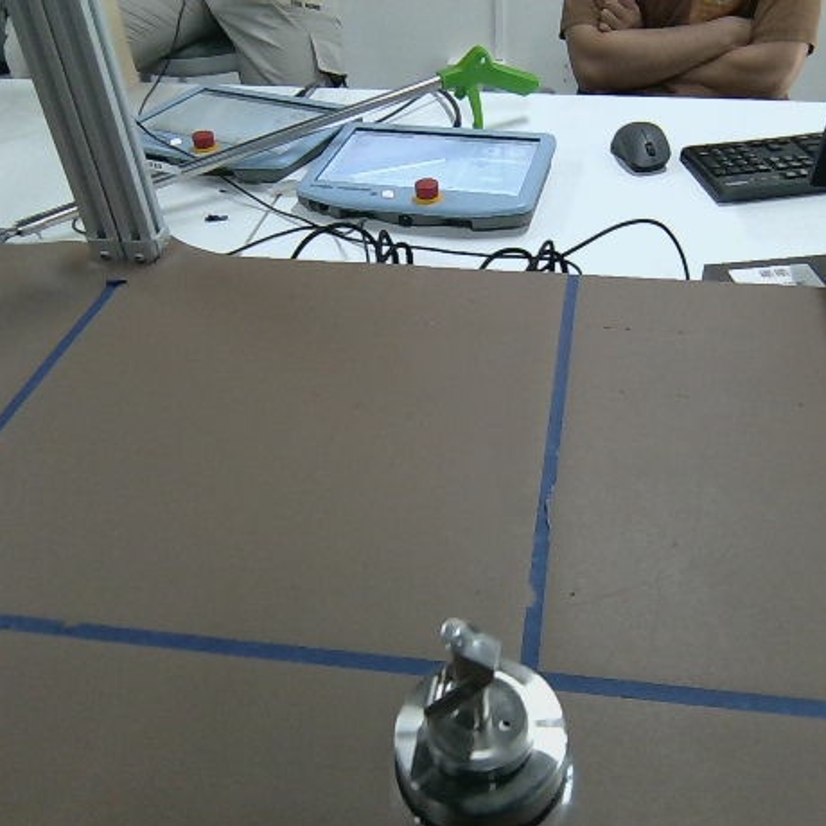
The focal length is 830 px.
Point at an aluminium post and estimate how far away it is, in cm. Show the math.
Pixel: (78, 124)
Edges: (52, 139), (129, 115)
Apparent size = √((129 - 52)² + (139 - 115)²) = 81 px
Physical size ≈ 6.7 cm
Distance = focal length × physical size / apparent size = 830 × 6.7 / 81 = 68.7 cm
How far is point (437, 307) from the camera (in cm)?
69.4
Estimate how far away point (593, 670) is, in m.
0.443
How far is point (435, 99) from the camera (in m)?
1.255
